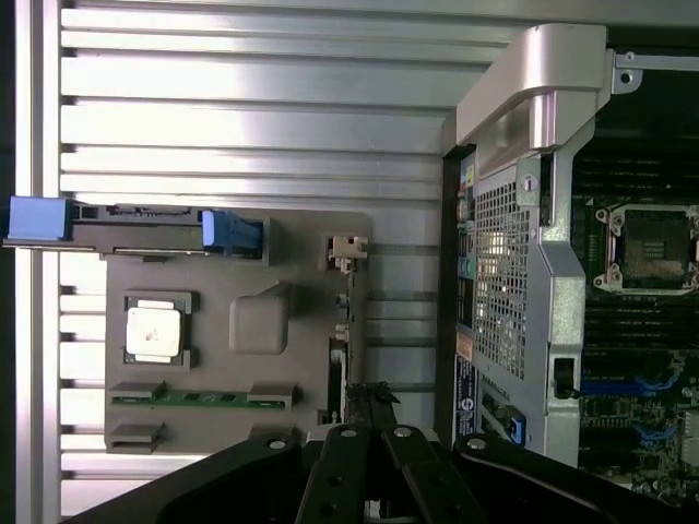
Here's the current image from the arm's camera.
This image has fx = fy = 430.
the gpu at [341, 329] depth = 29.5 centimeters
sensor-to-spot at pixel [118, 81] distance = 36.0 centimeters
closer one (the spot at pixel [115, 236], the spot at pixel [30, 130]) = the spot at pixel [115, 236]
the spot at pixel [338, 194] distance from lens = 36.7 centimeters
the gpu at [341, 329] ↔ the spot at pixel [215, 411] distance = 15.0 centimeters
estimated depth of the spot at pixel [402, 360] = 37.3 centimeters
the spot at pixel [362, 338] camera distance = 36.8 centimeters
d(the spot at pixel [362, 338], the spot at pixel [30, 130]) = 33.4 centimeters
